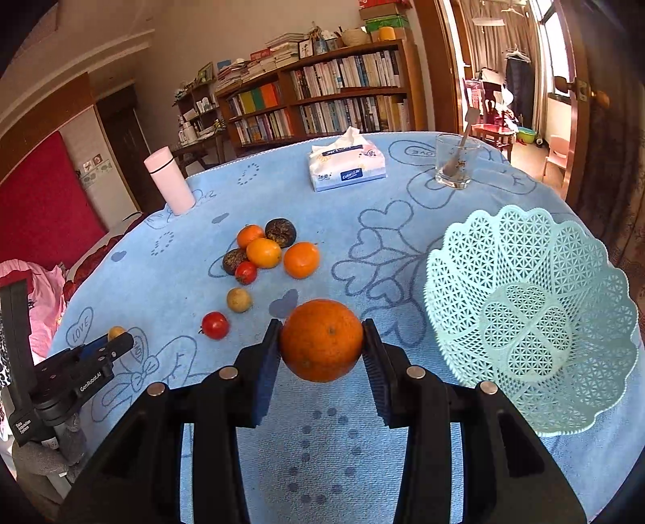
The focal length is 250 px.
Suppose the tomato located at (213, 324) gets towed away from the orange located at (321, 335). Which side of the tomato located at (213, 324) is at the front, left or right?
left
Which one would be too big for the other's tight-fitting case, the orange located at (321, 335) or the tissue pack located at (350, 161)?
the tissue pack
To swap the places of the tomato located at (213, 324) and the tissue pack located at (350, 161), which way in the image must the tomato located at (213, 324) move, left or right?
right
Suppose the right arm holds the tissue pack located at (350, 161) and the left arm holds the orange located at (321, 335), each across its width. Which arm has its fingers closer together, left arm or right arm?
left arm
